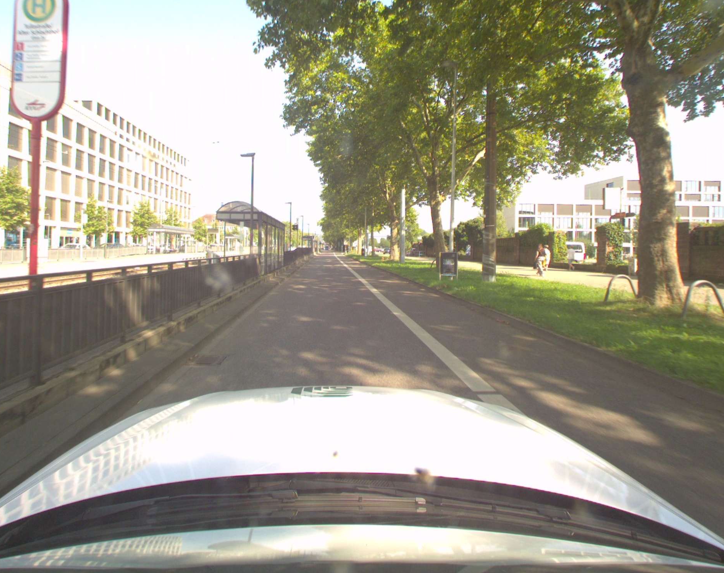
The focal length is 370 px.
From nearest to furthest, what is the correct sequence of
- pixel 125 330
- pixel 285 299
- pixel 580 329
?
pixel 125 330
pixel 580 329
pixel 285 299

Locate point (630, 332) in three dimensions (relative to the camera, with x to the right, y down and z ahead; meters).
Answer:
(4.02, 0.65, 6.37)

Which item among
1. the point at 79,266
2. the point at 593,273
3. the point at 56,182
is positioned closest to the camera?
the point at 79,266

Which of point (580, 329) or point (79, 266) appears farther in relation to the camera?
point (79, 266)

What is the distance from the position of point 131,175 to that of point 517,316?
72634 millimetres

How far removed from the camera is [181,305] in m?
6.34

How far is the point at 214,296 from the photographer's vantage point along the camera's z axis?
342 inches

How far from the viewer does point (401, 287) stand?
14164 mm

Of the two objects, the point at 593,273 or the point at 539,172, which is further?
the point at 539,172

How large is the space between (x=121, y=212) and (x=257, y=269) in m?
60.6

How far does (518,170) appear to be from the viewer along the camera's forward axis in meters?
26.0

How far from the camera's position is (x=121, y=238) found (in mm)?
60045

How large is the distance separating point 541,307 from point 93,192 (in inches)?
2498

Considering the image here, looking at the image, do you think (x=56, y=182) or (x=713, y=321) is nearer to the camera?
(x=713, y=321)

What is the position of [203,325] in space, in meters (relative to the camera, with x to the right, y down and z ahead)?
(-2.85, 0.69, 6.47)

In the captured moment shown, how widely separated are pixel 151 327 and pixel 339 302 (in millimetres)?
5552

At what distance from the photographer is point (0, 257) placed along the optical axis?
17.9 meters

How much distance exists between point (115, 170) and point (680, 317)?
7027 cm

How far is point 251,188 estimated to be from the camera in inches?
517

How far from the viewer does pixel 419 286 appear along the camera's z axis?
14.6m

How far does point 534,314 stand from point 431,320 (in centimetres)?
192

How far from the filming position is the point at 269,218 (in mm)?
16145

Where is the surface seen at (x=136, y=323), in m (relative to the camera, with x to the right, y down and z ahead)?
(-3.03, 0.50, 4.75)
